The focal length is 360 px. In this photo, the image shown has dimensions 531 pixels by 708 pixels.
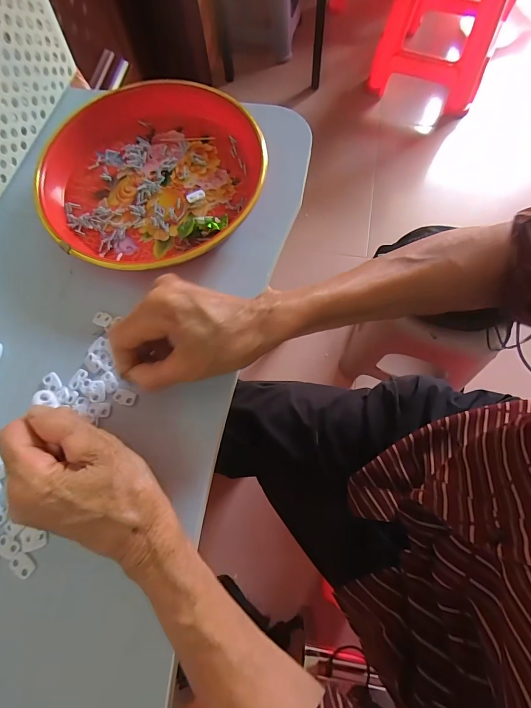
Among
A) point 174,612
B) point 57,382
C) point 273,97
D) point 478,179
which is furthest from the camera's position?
point 478,179

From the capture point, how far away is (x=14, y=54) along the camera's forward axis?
0.33m

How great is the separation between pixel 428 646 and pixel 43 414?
35.4 cm

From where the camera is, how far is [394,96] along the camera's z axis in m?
1.38

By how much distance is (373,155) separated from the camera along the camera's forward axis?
1.29 metres

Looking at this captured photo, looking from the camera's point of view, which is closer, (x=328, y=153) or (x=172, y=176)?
(x=172, y=176)

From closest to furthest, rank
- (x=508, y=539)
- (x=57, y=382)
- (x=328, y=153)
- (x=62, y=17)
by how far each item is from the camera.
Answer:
(x=508, y=539)
(x=57, y=382)
(x=62, y=17)
(x=328, y=153)

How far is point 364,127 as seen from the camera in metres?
1.37

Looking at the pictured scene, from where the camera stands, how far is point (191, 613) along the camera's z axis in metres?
0.20

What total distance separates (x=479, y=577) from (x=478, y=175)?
8.017 feet

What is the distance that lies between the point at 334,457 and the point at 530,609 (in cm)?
21.9

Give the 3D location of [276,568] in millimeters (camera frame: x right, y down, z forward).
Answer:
(29, 552, 919)

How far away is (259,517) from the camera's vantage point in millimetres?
1005

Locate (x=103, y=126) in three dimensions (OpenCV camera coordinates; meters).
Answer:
(-0.169, -0.238, 0.373)

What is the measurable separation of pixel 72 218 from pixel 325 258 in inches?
36.51

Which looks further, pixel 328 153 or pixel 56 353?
pixel 328 153

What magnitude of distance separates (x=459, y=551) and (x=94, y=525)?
10.46 inches

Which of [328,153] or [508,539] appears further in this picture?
[328,153]

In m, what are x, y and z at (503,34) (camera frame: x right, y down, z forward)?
(1.057, -1.418, 1.583)

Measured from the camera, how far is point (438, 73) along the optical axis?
1283 mm

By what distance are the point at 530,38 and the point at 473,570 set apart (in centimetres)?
239.4

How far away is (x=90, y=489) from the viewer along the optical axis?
7.90 inches

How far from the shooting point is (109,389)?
0.981 feet
